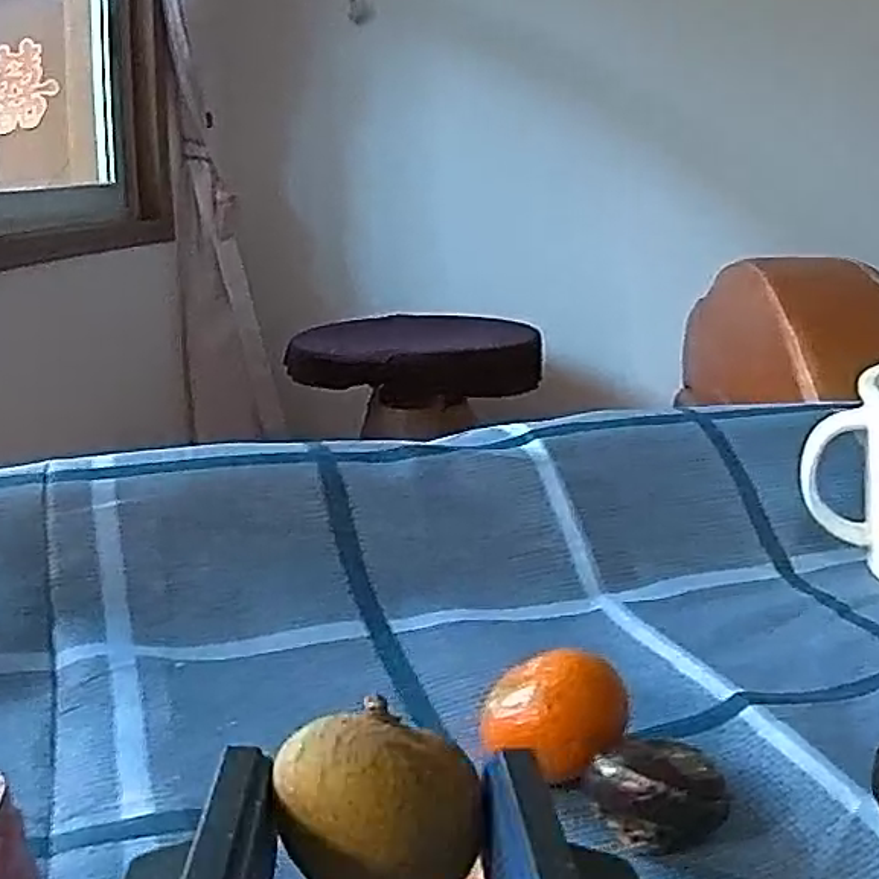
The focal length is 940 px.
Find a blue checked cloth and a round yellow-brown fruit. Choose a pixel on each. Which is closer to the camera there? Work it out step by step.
Blue checked cloth: pixel (209, 582), depth: about 39.3 cm
Round yellow-brown fruit: pixel (380, 814), depth: about 10.5 cm
Depths: 10.5 < 39.3
Answer: round yellow-brown fruit
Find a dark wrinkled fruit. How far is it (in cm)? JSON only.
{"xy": [658, 795], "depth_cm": 24.3}
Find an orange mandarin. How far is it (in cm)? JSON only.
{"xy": [555, 712], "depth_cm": 27.5}
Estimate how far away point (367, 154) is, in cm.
248.3
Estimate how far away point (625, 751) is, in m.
0.258
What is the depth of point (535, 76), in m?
2.288
